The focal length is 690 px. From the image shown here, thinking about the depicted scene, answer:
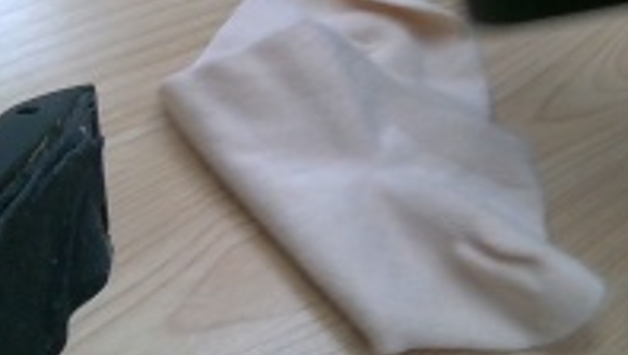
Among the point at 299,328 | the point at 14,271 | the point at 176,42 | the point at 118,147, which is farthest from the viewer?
the point at 176,42

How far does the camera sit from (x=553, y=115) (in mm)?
215

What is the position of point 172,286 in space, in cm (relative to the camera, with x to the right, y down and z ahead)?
(-3.1, 2.4, 15.3)

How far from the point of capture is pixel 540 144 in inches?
8.07

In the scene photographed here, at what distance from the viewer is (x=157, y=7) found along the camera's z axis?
0.704 ft

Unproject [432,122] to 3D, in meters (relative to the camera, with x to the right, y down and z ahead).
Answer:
(0.033, -0.016, 0.189)

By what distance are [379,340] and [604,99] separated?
126mm

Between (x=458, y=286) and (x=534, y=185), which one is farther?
(x=534, y=185)

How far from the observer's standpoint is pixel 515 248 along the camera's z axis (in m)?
0.163

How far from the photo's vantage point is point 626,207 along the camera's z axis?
7.66 inches

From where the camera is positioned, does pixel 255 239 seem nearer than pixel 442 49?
Yes

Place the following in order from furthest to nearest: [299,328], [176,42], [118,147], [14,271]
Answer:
[176,42] → [118,147] → [299,328] → [14,271]

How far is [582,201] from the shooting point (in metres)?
0.193

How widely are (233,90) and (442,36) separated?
0.078 m

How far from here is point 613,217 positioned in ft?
0.628

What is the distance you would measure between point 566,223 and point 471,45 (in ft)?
0.222

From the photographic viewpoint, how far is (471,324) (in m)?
0.160

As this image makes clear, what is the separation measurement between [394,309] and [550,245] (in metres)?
0.041

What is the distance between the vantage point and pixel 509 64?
228mm

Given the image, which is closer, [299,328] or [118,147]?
[299,328]

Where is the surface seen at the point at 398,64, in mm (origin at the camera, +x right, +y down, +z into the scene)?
(25, -34, 205)

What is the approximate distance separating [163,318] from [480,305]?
7.2cm
